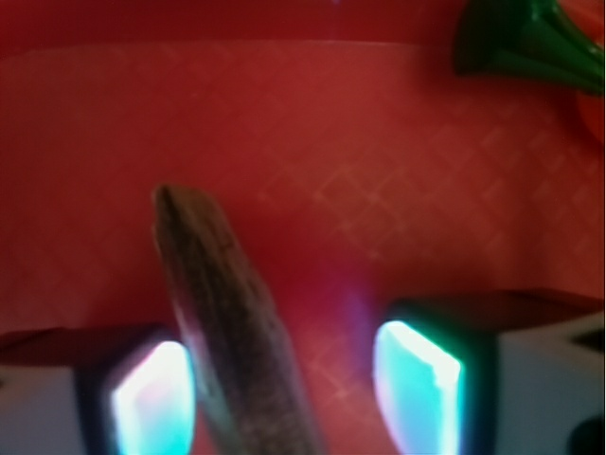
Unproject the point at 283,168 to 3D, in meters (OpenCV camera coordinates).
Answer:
(-0.001, -0.013, 0.065)

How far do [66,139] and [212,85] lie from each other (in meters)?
0.034

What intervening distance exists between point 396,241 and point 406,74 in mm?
36

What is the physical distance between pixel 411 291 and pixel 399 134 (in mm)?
33

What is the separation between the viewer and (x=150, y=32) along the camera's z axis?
6.4 centimetres

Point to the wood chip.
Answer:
[233, 328]

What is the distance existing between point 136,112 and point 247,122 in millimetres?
24

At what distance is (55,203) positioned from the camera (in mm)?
65

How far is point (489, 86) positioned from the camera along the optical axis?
66 millimetres

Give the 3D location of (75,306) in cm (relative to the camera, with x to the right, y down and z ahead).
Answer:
(-4.6, 1.6, 6.5)

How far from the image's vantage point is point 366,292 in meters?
0.065

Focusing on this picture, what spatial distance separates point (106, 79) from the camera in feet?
0.215

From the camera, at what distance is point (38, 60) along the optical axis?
66mm

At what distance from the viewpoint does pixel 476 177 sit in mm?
64

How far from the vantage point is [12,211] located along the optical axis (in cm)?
6.5
